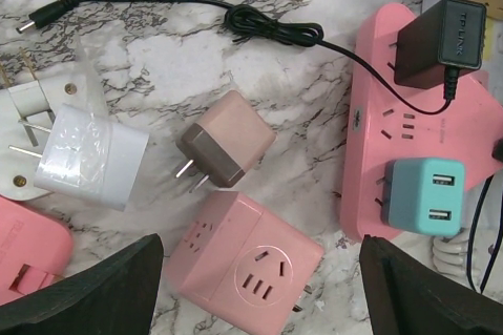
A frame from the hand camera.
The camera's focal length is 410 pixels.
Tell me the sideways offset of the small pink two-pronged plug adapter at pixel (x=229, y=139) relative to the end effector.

24 millimetres to the left.

